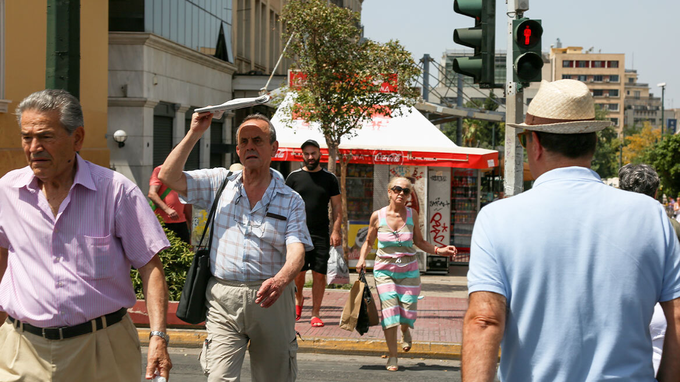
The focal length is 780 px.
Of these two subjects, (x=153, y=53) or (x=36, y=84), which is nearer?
(x=36, y=84)

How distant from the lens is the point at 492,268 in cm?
229

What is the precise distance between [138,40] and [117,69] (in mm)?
958

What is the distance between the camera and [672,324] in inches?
90.4

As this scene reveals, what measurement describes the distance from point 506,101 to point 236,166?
2714 mm

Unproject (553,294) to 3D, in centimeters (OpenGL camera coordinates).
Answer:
(62, -30, -225)

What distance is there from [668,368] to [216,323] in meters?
2.73

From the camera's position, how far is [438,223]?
15.7 metres

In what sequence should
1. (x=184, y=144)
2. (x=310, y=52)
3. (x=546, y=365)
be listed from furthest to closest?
(x=310, y=52) → (x=184, y=144) → (x=546, y=365)

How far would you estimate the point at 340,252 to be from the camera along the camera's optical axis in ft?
31.2

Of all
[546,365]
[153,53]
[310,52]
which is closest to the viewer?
[546,365]

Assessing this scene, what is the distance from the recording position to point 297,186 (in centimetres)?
905

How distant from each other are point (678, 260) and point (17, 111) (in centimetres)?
268

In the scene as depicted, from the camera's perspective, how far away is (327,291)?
37.9ft

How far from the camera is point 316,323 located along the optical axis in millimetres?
8891

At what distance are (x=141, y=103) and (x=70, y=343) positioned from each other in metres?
17.9

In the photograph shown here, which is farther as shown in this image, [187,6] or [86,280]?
[187,6]

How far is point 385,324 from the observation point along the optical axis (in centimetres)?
737

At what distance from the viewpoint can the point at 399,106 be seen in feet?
45.9

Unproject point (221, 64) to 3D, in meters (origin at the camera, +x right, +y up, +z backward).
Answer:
(-4.09, 4.38, -26.94)

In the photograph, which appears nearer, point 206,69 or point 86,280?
point 86,280

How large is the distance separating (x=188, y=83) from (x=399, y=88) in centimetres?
1177

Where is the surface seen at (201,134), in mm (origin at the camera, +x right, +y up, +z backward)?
(-788, 322, -4422)
